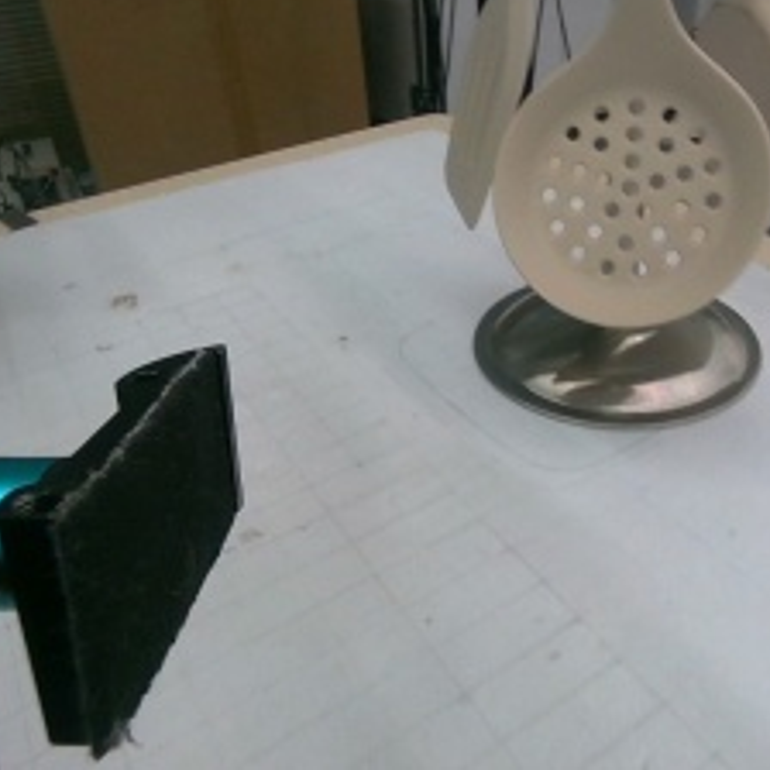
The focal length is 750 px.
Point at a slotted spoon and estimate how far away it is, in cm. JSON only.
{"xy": [634, 177], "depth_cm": 29.2}
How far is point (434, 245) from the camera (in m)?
0.507
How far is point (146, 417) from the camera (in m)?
0.076
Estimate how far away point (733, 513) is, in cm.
28.8
